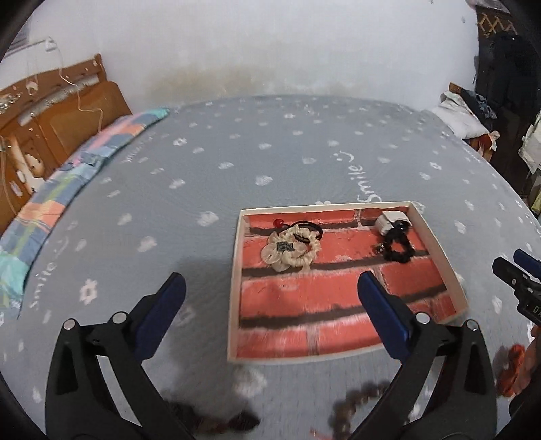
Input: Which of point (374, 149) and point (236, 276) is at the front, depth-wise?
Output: Point (236, 276) is nearer.
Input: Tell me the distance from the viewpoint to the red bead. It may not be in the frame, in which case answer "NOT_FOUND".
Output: The red bead sits about 35.3 cm away.
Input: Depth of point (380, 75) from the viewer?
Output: Estimated at 104.7 cm.
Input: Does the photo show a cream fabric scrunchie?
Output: yes
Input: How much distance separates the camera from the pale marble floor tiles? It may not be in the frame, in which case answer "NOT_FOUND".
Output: NOT_FOUND
